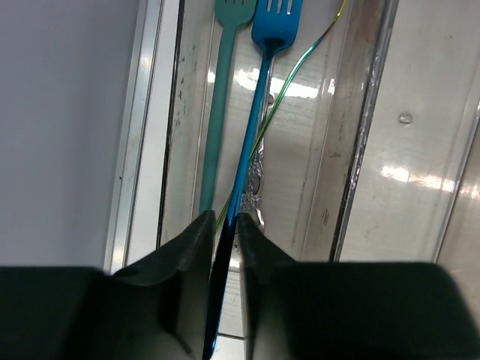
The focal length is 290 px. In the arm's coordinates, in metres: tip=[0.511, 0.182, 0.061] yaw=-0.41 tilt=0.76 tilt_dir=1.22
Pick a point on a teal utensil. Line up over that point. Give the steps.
Teal utensil: pixel (234, 14)
Where the gripper would land: (231, 205)
Offset right in the image ≈ 0.003 m
Offset up in the image ≈ 0.109 m
Image right, in the arm's axes = (cos(yaw), sin(yaw)) = (cos(-0.41), sin(-0.41)) = (0.917, -0.399)
Image up, in the arm's axes = (-sin(yaw), cos(yaw)) = (0.399, 0.917)
Move = offset right · image right + offset up · image up = 0.003 · (0.917, -0.399) + 0.109 · (0.399, 0.917) = (0.046, 0.099) m
Goal = tip + move = (0.511, 0.182) + (0.046, 0.099) = (0.557, 0.281) m
Distance to move = √(0.046² + 0.099²) = 0.109 m
Lined up to begin with (within 0.02 m)? 0.109 ≥ 0.02, so no
